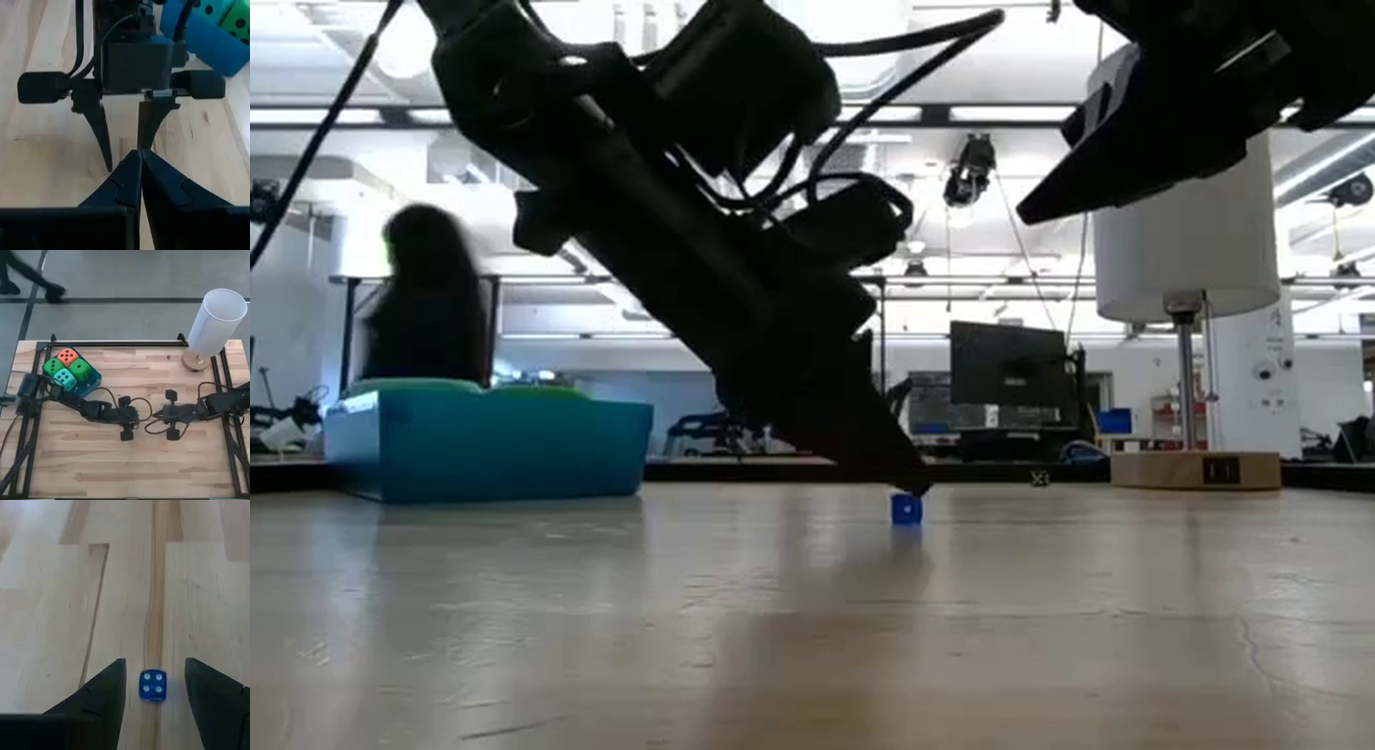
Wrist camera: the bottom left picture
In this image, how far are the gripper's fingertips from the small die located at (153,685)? 0.013m, roughly.
